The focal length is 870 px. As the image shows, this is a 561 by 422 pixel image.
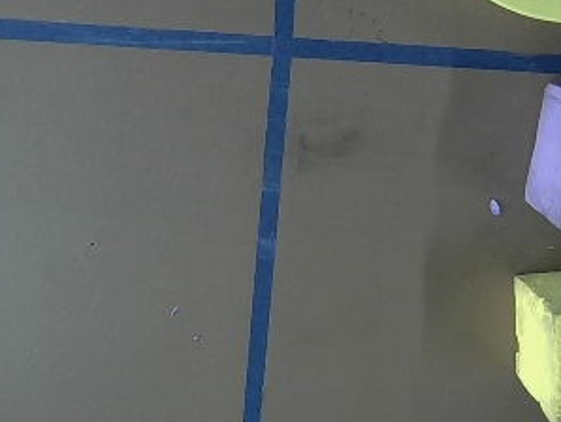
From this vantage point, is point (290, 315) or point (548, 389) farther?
point (290, 315)

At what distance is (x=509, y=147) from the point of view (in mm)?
457

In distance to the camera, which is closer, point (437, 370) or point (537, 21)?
point (537, 21)

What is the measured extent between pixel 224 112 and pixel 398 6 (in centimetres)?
10.1

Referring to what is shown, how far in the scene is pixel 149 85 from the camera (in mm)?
438

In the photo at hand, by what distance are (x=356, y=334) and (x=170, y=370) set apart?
0.344 ft

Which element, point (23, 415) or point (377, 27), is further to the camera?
point (23, 415)

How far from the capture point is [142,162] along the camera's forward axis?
44.8 centimetres

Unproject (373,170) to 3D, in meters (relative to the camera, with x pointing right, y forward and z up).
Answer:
(0.049, 0.457, 0.021)

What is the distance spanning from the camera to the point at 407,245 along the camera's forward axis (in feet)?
1.538

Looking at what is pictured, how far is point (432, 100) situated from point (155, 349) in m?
0.199

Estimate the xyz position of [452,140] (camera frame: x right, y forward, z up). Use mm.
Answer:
(89, 455, 37)

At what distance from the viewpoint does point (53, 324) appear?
0.469 metres

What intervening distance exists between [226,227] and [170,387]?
0.321ft

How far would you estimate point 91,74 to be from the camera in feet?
1.425

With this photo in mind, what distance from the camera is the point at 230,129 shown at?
0.446 meters

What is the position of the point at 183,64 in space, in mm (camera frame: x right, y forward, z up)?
(-49, 436, 73)

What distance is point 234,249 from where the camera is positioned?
1.521 ft

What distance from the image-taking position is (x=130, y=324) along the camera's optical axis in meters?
0.471

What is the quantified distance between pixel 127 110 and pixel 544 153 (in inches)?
8.33

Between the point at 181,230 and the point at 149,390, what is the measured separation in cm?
9.5
